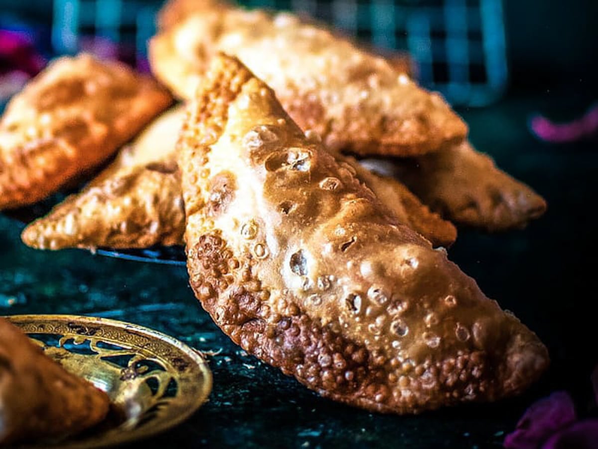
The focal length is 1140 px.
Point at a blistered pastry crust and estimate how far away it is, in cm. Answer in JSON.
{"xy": [331, 269], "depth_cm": 27.5}
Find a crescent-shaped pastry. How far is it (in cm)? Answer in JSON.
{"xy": [158, 202], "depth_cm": 34.4}
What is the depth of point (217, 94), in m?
0.315
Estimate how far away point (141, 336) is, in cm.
27.8
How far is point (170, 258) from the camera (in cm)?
33.3
